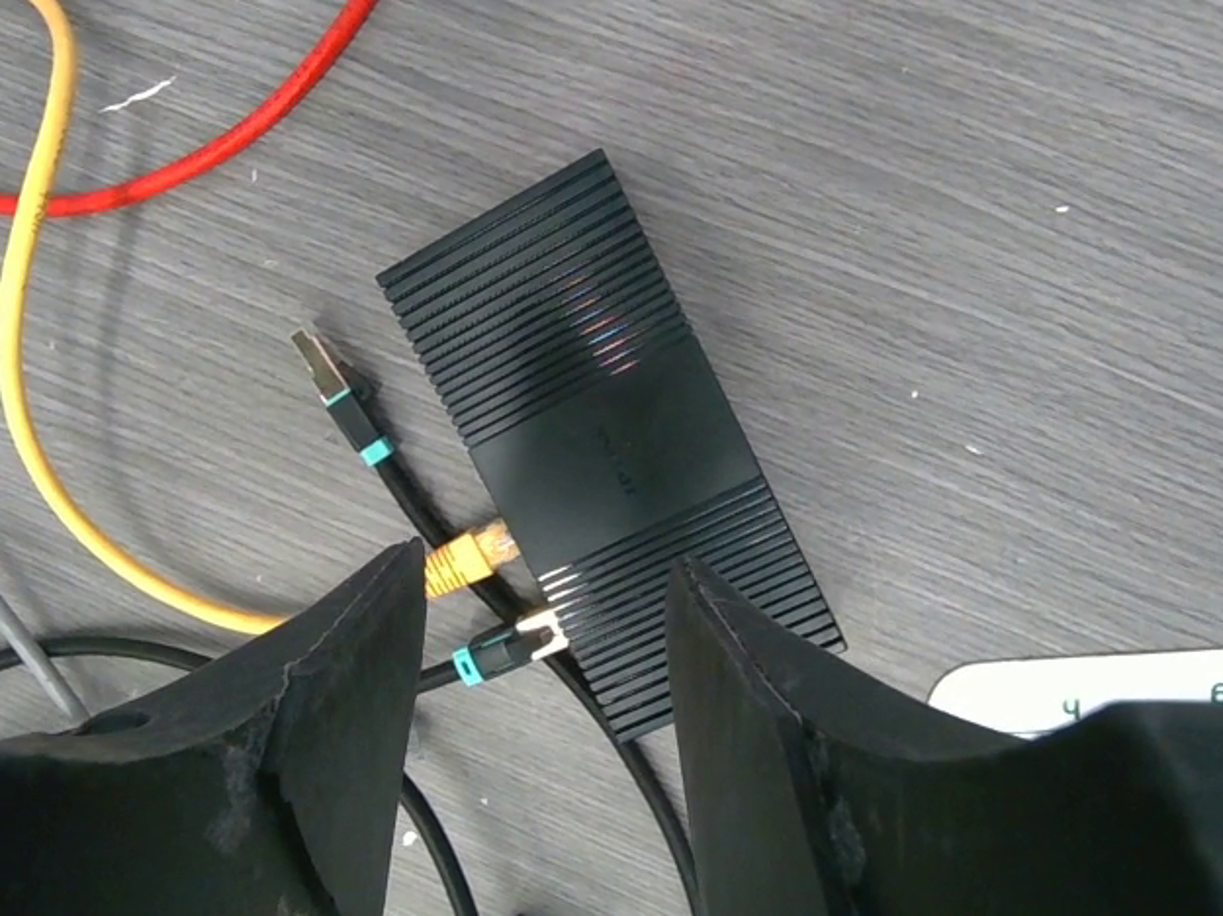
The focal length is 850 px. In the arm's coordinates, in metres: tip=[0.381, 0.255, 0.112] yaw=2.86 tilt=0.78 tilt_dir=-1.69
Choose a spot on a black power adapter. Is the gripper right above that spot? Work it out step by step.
Black power adapter: pixel (533, 302)
Going straight down, the gripper lands at: (584, 507)
Error right in the picture ≈ -0.013 m
Error up in the picture ≈ 0.051 m
Picture right, in the arm's axes = (cos(yaw), sin(yaw)) = (cos(2.86), sin(2.86)) = (-0.961, 0.278)
Picture up, in the arm's axes = (-sin(yaw), cos(yaw)) = (-0.278, -0.961)
Move = error right × picture right + error up × picture up = -0.013 × (-0.961, 0.278) + 0.051 × (-0.278, -0.961) = (-0.002, -0.053) m
New position = tip + move = (0.381, 0.255) + (-0.002, -0.053) = (0.379, 0.202) m
Length of the move = √((-0.002)² + (-0.053)²) = 0.053 m
Lined up (within 0.02 m)? 0.053 ≥ 0.02, so no
